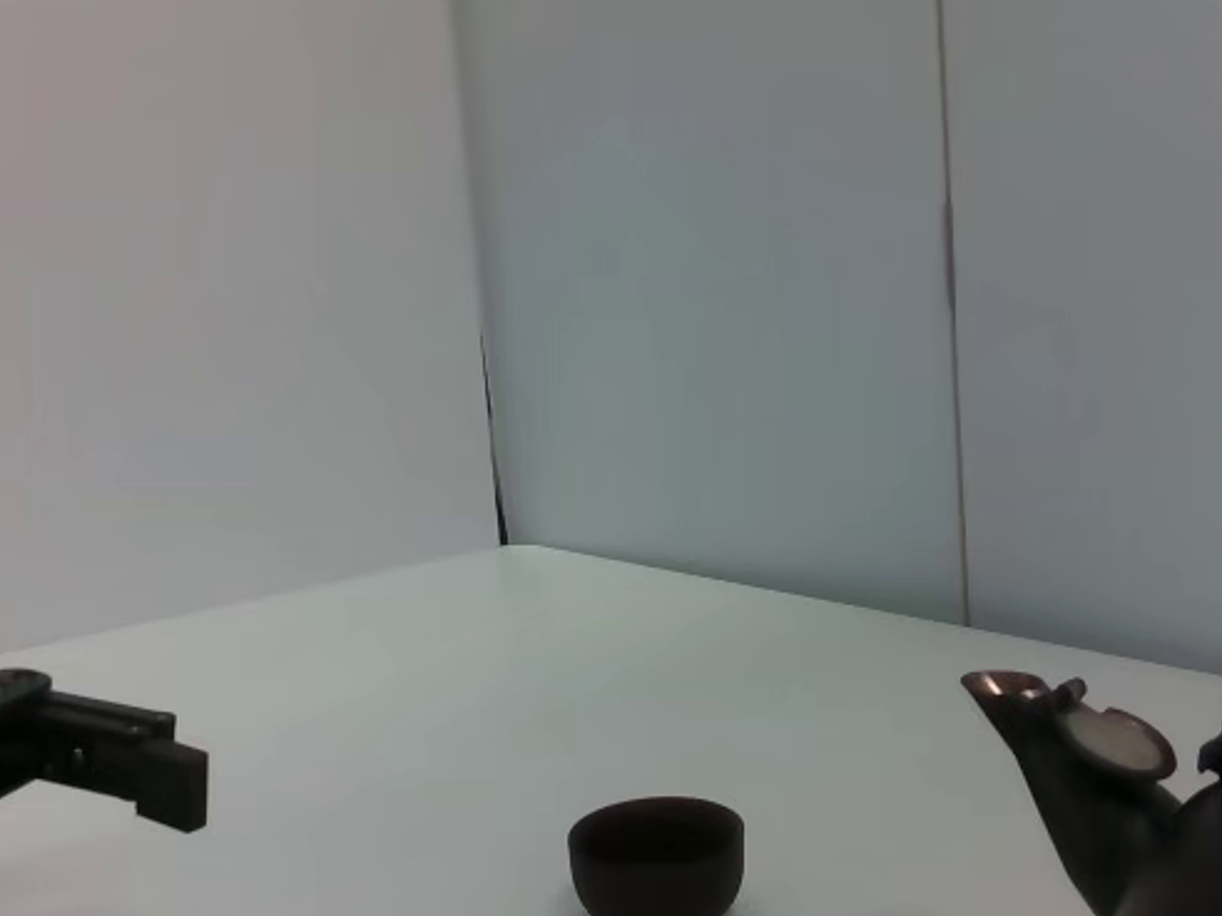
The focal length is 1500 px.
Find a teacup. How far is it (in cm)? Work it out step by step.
Location: (655, 864)
Edges: (571, 872), (742, 872)
Size in the image = 742 - 571 = 171 px
True size ≈ 4.9 cm
Depth = focal length × true size / size in the image = 1500 × 4.9 / 171 = 43.0 cm
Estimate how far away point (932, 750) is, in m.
0.57
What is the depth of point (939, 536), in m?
0.74
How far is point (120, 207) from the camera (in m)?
0.85
